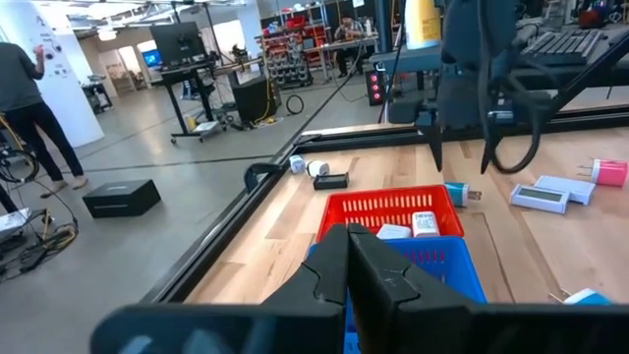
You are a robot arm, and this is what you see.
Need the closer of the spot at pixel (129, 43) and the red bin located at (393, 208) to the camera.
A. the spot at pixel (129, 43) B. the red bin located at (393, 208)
B
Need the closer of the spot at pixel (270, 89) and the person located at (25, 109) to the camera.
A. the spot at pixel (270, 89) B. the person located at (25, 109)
B
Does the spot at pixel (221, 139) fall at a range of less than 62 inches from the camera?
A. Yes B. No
B
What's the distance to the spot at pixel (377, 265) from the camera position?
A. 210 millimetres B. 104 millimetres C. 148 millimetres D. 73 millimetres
D
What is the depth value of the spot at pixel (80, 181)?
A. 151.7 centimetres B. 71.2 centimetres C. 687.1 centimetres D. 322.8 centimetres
D
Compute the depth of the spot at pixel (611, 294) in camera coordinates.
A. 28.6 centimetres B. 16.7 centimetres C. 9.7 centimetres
A
